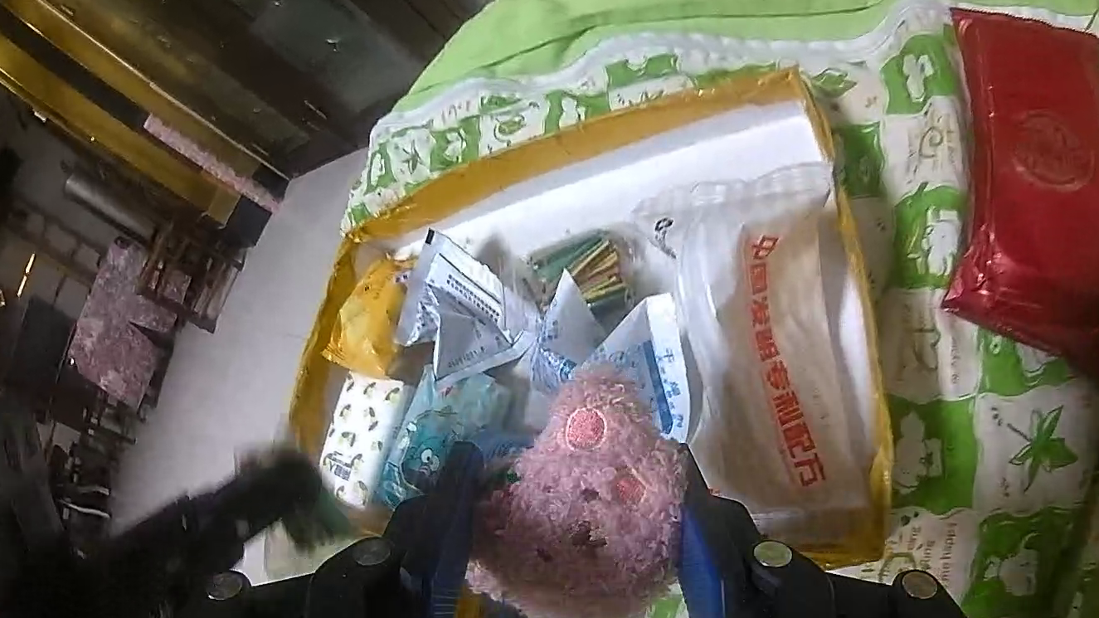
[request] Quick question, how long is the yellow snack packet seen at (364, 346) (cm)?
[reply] 6.8 centimetres.
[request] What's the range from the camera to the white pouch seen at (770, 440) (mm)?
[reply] 144 millimetres.
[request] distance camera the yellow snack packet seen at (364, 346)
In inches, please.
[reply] 10.3 inches.
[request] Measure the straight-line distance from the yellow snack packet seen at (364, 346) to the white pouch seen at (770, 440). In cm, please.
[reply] 21.0 centimetres.
